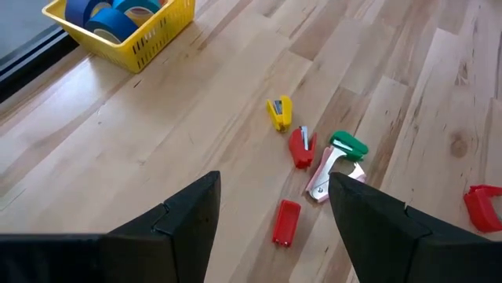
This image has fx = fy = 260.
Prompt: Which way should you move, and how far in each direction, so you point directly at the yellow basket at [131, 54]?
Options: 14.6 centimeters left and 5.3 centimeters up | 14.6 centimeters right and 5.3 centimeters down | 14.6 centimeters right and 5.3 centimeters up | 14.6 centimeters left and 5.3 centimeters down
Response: 14.6 centimeters left and 5.3 centimeters up

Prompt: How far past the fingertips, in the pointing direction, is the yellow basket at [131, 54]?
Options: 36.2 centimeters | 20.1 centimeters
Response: 20.1 centimeters

